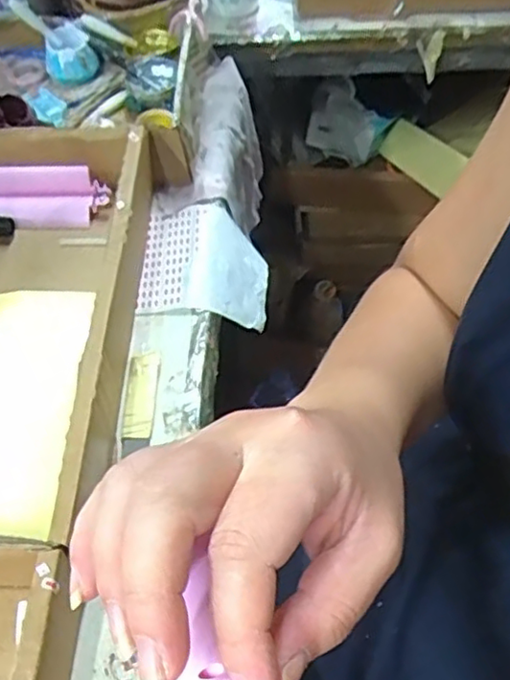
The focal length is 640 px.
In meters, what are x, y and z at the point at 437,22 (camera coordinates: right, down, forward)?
(0.171, -0.285, 0.710)

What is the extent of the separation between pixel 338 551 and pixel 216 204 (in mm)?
410

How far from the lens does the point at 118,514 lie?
0.555 ft

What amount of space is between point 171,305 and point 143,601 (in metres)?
0.349

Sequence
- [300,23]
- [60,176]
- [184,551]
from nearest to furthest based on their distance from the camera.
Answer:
1. [184,551]
2. [60,176]
3. [300,23]

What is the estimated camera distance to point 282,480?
17.1 cm

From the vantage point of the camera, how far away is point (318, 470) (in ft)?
0.575

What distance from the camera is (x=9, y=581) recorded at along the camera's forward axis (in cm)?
33.9

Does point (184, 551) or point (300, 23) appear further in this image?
point (300, 23)

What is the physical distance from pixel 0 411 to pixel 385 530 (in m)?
0.332

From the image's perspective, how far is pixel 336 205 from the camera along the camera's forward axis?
3.122 ft

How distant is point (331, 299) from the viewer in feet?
3.421

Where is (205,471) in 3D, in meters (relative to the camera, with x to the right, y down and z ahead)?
(-0.014, 0.037, 0.171)

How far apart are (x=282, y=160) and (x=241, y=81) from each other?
0.320 m

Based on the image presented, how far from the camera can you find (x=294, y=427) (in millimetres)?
183

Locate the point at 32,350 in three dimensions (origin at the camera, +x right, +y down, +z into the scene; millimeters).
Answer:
(-161, 13, 468)

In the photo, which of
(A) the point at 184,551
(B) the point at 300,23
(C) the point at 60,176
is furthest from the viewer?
(B) the point at 300,23

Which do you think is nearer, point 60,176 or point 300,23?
point 60,176

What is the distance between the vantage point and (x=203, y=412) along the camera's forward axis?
43.1 centimetres

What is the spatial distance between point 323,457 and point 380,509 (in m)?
0.031

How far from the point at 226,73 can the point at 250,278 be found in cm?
23.2

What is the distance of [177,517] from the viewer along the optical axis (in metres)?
0.159
